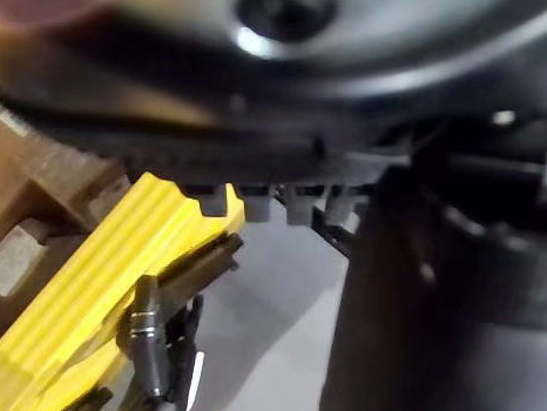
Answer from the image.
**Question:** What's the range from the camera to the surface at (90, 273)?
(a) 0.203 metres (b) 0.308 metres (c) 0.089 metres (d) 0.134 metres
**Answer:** (b) 0.308 metres

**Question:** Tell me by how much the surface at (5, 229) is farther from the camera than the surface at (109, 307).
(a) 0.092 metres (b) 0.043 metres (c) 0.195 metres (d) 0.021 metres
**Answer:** (c) 0.195 metres

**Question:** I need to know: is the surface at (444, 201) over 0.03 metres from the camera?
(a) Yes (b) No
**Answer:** (a) Yes

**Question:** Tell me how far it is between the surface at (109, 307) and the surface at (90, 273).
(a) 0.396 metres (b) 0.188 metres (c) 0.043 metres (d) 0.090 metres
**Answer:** (c) 0.043 metres

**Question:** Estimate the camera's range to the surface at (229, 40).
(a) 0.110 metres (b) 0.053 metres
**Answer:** (b) 0.053 metres

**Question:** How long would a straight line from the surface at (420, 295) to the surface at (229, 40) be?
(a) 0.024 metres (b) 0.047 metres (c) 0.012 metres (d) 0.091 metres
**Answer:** (b) 0.047 metres

